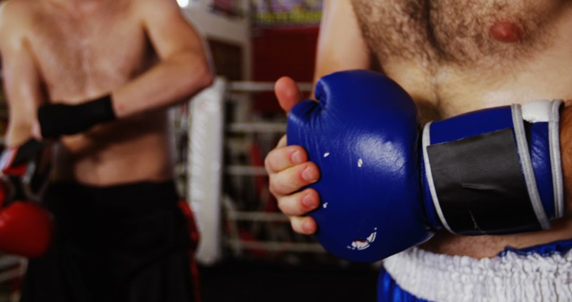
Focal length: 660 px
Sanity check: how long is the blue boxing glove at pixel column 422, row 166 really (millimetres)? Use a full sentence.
The maximum extent of the blue boxing glove at pixel column 422, row 166 is roughly 318 mm.

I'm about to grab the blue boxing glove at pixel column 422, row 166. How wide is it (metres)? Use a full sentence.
Width-wise, the blue boxing glove at pixel column 422, row 166 comes in at 0.172 m.

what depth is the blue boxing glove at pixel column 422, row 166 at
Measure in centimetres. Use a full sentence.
The range from the camera to the blue boxing glove at pixel column 422, row 166 is 76.3 cm.

